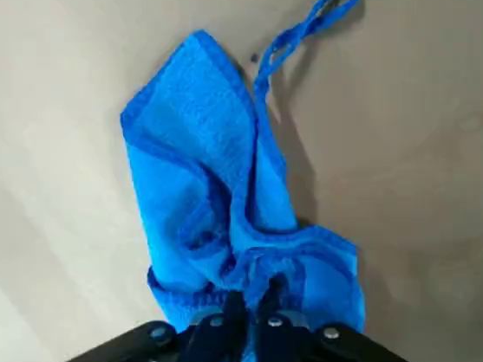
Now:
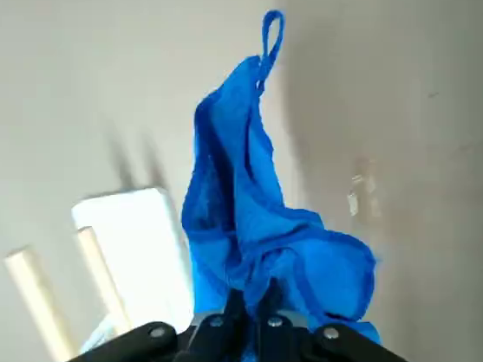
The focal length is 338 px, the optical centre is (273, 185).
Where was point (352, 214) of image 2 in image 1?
hidden
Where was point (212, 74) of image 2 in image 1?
out of view
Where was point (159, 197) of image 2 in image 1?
out of view
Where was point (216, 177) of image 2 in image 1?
moved
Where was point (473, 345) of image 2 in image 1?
out of view
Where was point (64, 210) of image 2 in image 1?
out of view
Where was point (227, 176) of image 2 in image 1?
moved
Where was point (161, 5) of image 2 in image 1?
out of view
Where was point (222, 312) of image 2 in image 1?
on the gripper
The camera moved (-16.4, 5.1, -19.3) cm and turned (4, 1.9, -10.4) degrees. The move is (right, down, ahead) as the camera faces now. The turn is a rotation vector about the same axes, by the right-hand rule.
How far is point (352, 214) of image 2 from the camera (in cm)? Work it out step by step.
Same point in image 1: hidden, so can't triangulate
Estimated depth ≈ 36.3 cm
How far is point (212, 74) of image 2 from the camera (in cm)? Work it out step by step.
Same point in image 1: out of view, so can't triangulate
Estimated depth ≈ 33.1 cm
